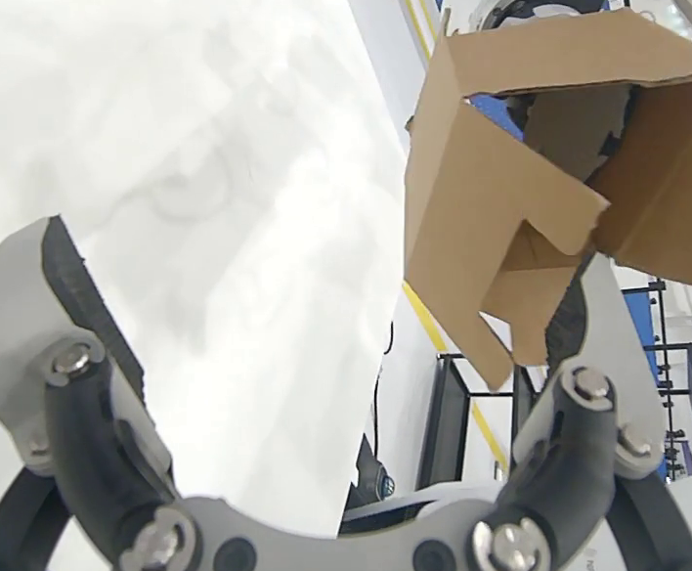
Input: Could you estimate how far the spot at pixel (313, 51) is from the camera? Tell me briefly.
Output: Roughly 47.7cm from the viewpoint.
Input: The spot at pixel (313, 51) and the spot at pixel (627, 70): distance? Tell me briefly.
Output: About 41.2cm, straight-line.
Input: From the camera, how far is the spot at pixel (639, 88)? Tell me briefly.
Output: The camera is 16.5cm from the spot at pixel (639, 88).
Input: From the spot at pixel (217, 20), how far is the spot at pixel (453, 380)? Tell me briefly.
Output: approx 219.4cm
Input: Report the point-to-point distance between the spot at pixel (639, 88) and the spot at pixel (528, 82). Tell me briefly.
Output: Around 6.4cm.
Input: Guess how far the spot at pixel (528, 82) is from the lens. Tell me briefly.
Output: The spot at pixel (528, 82) sits about 13.4cm away.
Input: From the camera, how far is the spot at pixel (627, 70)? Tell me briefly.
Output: 13.0cm, roughly.
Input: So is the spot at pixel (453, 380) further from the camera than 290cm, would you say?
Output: no
